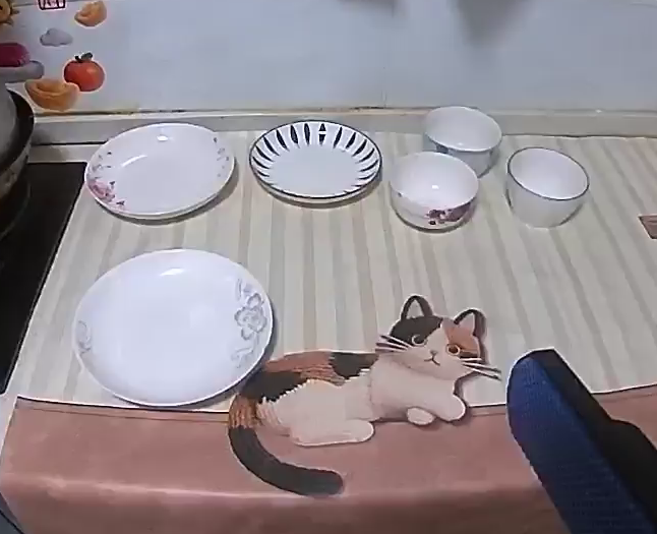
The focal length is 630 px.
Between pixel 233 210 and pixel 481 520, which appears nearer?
pixel 481 520

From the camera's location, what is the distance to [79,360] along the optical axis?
65.9 cm

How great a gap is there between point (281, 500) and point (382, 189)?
1.577 feet

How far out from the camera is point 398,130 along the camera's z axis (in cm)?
97.6

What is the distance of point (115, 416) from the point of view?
60.9cm

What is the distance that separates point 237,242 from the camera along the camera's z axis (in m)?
0.805

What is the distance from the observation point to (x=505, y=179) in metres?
0.915

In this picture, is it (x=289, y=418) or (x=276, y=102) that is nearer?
(x=289, y=418)

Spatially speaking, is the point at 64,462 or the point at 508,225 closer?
the point at 64,462

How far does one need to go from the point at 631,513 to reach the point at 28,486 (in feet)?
1.951

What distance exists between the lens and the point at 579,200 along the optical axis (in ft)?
2.664

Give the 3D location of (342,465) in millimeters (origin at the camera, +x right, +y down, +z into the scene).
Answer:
(17, 196, 594)

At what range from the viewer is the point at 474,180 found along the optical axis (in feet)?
2.694

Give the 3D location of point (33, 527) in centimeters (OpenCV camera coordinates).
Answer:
(-30.8, 30.0, 58.8)

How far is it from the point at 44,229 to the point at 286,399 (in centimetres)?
42.1

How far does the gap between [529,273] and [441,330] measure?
6.30 inches

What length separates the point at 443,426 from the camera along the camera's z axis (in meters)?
0.630

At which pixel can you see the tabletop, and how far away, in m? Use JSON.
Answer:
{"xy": [602, 296], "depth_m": 0.759}
